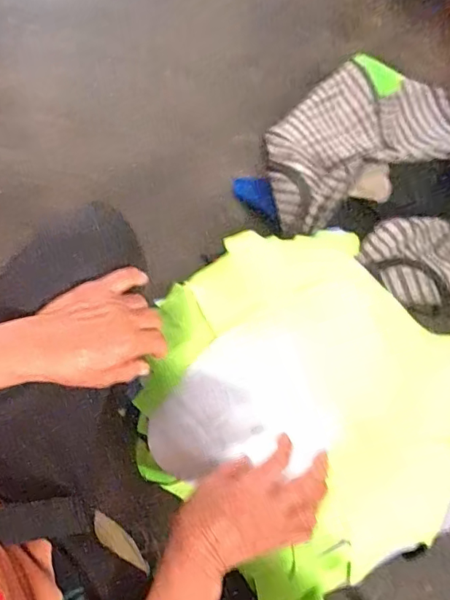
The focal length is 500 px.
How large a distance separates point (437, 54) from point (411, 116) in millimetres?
149

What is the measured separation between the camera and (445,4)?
1151 mm

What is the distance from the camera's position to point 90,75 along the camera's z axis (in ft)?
3.528

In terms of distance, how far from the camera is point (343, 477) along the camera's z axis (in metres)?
0.506

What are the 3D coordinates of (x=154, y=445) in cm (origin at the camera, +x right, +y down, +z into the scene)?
(-8.0, 16.5, 53.0)

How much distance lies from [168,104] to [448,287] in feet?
2.082

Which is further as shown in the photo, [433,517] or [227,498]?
[433,517]

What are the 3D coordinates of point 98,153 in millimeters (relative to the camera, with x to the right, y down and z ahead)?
(-257, -276, 1016)

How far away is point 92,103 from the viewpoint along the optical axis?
1.055 meters

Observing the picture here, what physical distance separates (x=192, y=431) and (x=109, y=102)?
0.785 m

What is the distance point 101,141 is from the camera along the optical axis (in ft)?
3.363

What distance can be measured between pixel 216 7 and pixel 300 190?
1.666 ft

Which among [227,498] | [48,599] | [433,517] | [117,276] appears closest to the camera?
[48,599]

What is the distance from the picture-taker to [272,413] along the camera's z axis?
0.520 metres

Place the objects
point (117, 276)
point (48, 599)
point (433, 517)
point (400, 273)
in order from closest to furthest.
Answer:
point (48, 599), point (117, 276), point (433, 517), point (400, 273)

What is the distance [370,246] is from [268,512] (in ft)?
1.978

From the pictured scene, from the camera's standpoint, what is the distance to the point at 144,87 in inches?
42.56

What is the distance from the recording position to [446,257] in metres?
0.963

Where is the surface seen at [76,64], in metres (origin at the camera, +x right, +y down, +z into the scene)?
(-0.315, -0.464, 1.080)

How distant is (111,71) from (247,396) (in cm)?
83.2

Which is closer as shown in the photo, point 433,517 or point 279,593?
point 279,593

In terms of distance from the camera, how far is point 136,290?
46.8cm

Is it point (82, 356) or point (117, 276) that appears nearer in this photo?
point (82, 356)
